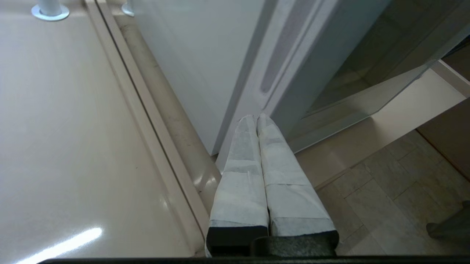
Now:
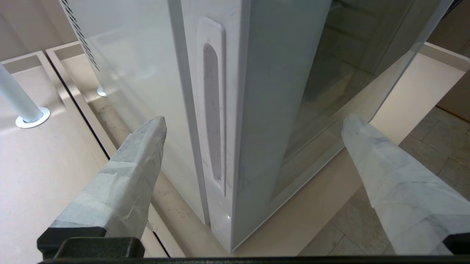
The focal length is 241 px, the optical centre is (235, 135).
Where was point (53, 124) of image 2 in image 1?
[70, 25]
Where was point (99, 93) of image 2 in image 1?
[123, 10]
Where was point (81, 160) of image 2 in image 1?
[96, 67]
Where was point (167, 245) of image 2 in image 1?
[174, 163]
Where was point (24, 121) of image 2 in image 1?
[41, 12]
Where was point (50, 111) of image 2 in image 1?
[70, 11]
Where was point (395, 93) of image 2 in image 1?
[402, 97]
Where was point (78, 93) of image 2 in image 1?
[103, 2]
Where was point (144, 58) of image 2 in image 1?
out of view
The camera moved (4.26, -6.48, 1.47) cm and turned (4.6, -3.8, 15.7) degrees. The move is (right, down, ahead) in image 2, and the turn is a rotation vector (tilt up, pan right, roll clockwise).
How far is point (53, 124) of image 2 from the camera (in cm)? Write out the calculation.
In image 1: (70, 25)
Lens distortion: small
Corrected for the turn = (70, 25) rotated by (-4.6, 3.8, -15.7) degrees = (77, 94)
Shift in y = 94 - 124 = -30 px
Pixels from centre = 94 - 135 = -41 px
Depth = (focal length × move down - pixels from centre × move ahead) / shift = (241 × (-6.48) - (-41) × 1.47) / (-30) = (-1561.68 - (-60.27)) / (-30) = -1501.41 / (-30) = 50.0 cm
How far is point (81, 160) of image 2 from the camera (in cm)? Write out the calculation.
In image 1: (96, 67)
Lens distortion: small
Corrected for the turn = (96, 67) rotated by (-4.6, 3.8, -15.7) degrees = (108, 125)
Shift in y = 125 - 160 = -35 px
Pixels from centre = 125 - 135 = -10 px
Depth = (focal length × move down - pixels from centre × move ahead) / shift = (241 × (-6.48) - (-10) × 1.47) / (-35) = (-1561.68 - (-14.7)) / (-35) = -1546.98 / (-35) = 44.2 cm
